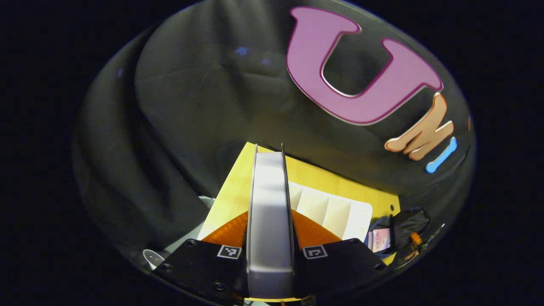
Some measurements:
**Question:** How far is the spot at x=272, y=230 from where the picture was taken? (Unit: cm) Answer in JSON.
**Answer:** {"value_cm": 9.7}

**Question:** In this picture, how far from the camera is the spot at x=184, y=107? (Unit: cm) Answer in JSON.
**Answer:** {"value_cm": 28.1}

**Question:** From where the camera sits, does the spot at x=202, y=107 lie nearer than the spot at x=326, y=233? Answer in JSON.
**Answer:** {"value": false}

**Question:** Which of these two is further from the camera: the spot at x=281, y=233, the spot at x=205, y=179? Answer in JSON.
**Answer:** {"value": "spot at x=205, y=179"}

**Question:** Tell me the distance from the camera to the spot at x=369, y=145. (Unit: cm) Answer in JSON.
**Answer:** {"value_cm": 33.0}

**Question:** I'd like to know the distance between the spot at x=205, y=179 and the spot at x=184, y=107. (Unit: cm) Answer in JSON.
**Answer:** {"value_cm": 37.4}

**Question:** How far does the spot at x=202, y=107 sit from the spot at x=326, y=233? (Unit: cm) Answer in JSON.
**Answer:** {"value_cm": 38.1}

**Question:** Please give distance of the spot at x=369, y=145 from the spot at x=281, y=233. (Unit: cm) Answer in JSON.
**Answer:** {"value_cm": 38.7}

